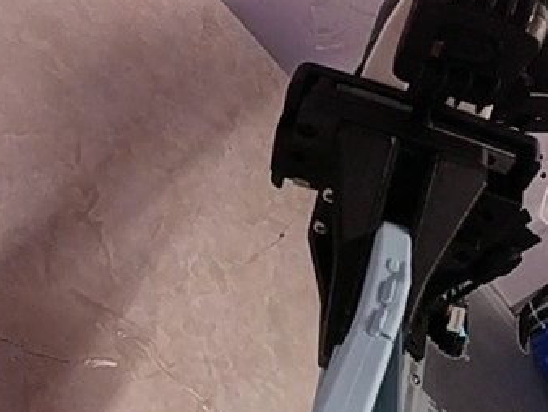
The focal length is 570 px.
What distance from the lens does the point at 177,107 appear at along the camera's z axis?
461 mm

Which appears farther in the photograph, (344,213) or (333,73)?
(333,73)

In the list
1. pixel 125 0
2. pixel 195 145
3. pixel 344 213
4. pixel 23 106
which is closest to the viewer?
pixel 344 213

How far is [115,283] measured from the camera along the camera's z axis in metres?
0.32

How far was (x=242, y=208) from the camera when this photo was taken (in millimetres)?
452

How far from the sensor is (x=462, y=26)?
0.14 m

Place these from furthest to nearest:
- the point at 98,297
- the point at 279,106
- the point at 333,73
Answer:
the point at 279,106
the point at 98,297
the point at 333,73

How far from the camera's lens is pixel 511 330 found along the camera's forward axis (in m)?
0.74

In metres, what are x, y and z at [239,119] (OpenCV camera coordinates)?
(-0.033, -0.079, 0.523)

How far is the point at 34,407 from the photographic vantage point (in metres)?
0.24

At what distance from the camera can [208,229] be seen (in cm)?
40.6

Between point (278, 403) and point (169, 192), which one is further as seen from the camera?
point (169, 192)

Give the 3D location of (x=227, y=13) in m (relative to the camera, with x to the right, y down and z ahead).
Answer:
(-0.057, -0.220, 0.635)

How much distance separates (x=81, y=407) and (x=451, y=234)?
0.19 meters

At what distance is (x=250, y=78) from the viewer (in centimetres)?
58.9

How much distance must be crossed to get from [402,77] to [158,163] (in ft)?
0.86

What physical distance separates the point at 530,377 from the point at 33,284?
2.184 feet

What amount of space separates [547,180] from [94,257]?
385mm

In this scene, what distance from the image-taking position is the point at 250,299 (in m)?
0.40

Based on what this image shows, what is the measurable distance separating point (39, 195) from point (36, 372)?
0.343 ft

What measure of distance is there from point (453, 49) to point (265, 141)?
1.283ft

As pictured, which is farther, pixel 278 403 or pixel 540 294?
pixel 540 294

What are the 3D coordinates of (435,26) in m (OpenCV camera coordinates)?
(0.042, -0.049, 0.144)
